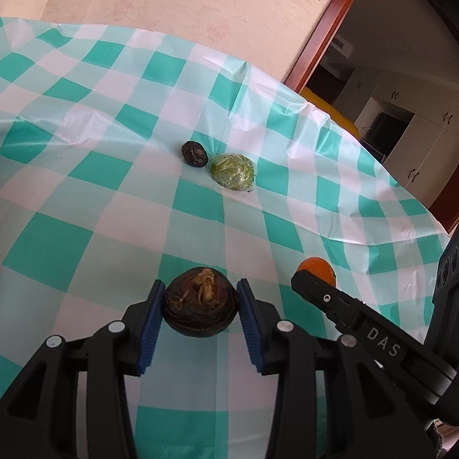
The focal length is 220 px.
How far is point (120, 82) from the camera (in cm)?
26.4
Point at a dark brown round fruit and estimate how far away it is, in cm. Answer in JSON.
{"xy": [202, 300], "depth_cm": 10.3}
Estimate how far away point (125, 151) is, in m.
0.250
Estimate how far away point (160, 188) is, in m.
0.229
